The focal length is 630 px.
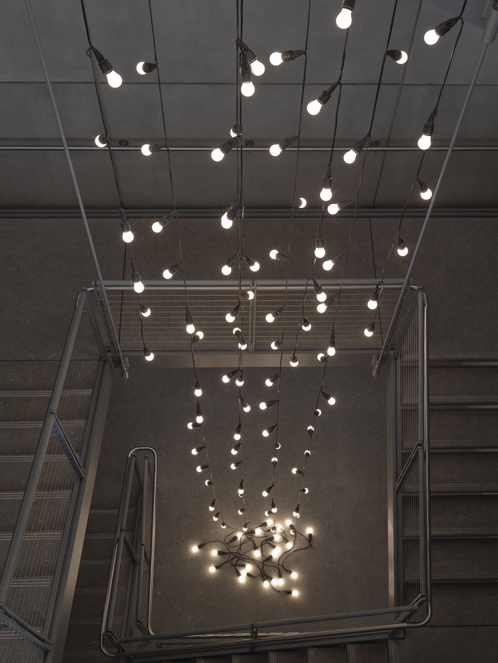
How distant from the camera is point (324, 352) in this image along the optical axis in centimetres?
586

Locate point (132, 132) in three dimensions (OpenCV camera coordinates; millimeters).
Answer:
(-1198, -2059, 6484)

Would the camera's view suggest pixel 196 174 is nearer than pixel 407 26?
No

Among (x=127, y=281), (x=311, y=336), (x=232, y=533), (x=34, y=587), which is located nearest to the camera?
(x=34, y=587)

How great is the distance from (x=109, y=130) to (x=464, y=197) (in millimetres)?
4061

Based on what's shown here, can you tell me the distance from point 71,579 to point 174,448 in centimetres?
402

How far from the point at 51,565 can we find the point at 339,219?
189 inches

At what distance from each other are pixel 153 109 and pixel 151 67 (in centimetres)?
361

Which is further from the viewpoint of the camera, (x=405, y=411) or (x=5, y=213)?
(x=5, y=213)

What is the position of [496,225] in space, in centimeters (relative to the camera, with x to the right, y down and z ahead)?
(288, -124, 726)

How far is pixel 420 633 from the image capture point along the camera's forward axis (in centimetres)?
472

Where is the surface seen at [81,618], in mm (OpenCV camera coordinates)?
(-1797, 3081, 6973)

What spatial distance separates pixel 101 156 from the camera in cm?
674

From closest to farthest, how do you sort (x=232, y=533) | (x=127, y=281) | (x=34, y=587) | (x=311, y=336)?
(x=34, y=587) < (x=127, y=281) < (x=311, y=336) < (x=232, y=533)

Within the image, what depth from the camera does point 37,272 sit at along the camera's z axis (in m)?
7.19

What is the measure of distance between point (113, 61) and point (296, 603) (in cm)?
658

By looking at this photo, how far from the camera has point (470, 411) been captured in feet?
19.4

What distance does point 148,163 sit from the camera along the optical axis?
268 inches

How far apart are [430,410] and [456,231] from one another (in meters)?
2.36

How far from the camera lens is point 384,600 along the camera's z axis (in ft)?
26.4

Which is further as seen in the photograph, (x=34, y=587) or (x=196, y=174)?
(x=196, y=174)

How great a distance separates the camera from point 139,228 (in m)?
7.29

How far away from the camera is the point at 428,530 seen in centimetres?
436
